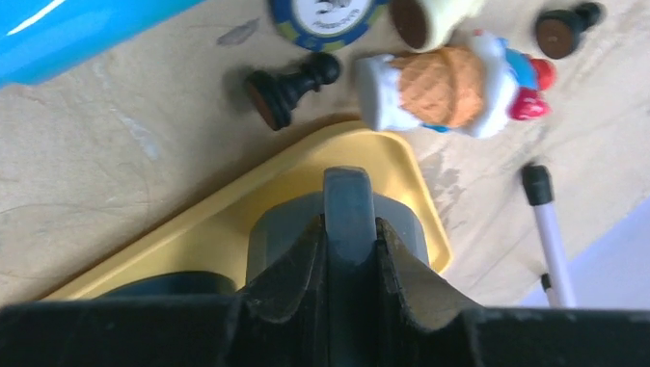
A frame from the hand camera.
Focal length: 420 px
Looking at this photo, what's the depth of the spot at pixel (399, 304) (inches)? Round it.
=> 3
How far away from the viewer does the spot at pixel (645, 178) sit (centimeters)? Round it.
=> 43
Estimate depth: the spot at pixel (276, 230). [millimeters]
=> 170
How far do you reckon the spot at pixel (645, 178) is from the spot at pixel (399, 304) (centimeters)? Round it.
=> 49
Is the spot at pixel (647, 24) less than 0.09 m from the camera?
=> no
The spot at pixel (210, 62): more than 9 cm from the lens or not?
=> yes
